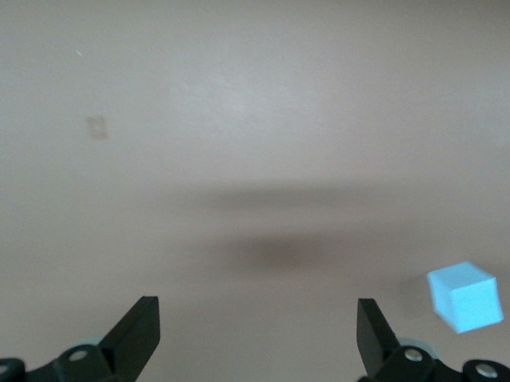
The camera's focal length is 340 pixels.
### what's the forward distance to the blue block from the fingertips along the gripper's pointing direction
26.1cm

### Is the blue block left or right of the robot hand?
Right

